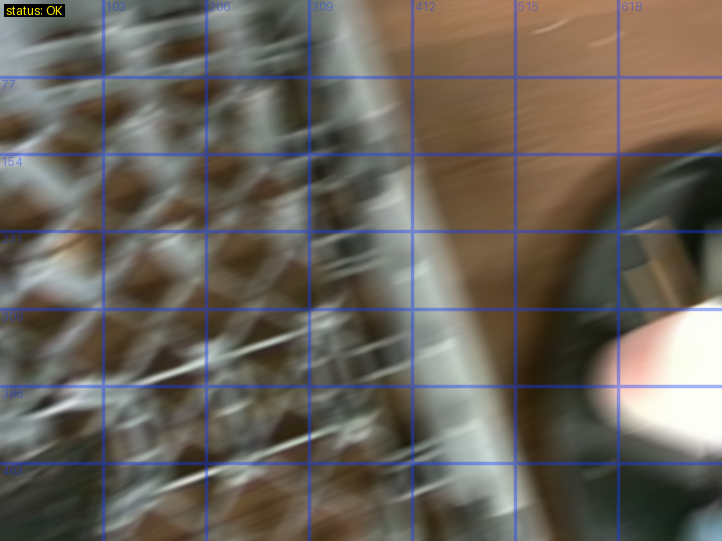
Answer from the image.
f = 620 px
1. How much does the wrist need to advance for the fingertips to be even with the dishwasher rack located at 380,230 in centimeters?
23.1
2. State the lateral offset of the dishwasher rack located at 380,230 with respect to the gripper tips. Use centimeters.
left: 1.8
